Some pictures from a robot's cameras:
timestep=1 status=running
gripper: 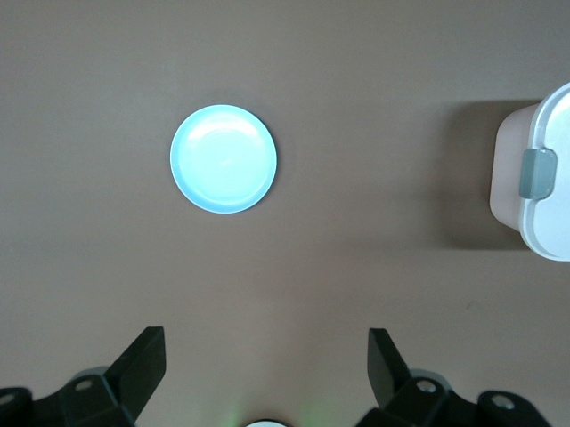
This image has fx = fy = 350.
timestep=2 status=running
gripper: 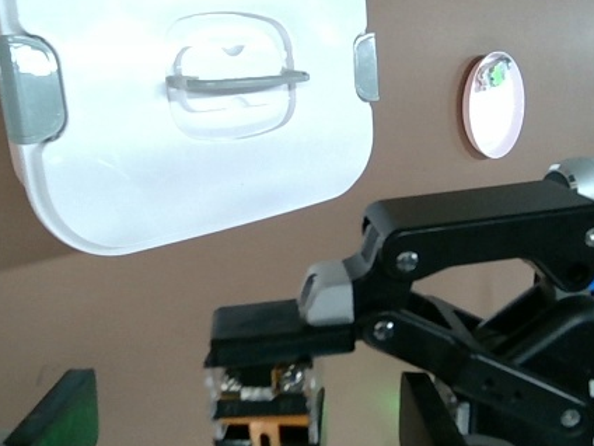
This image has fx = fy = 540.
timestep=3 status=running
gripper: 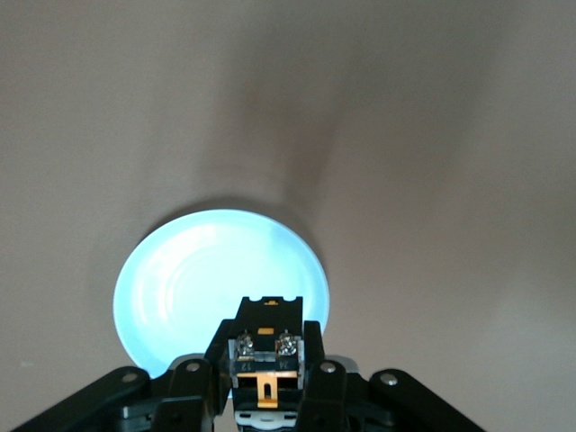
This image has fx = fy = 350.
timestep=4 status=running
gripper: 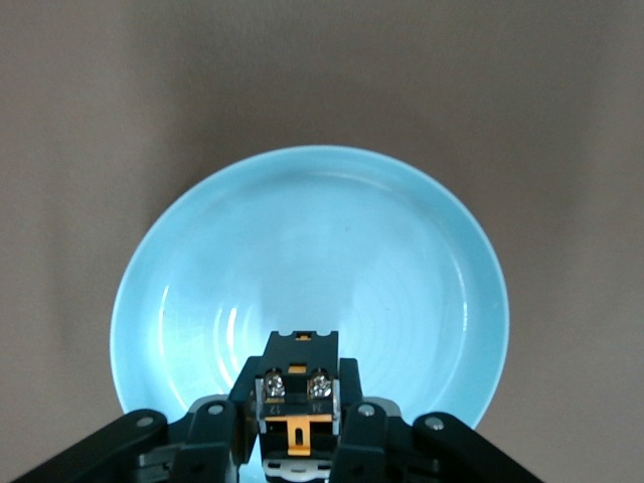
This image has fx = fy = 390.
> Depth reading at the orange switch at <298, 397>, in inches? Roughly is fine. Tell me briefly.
About 5 inches.
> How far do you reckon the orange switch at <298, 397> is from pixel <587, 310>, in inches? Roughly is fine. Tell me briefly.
About 7 inches, straight-line.
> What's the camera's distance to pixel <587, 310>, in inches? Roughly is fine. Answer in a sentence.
Pixel <587, 310> sits about 9 inches away.
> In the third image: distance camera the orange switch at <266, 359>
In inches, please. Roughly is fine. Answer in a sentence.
I'd estimate 5 inches.
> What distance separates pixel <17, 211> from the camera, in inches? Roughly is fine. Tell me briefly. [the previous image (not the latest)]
11 inches, roughly.
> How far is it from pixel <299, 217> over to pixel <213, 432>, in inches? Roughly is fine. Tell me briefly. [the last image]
Looks like 4 inches.
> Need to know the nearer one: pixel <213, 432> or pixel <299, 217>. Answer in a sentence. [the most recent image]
It's pixel <213, 432>.
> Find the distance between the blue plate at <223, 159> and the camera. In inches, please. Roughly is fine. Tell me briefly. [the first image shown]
Somewhere near 24 inches.
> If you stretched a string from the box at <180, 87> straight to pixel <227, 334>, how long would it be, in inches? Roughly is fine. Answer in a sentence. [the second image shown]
It's about 11 inches.
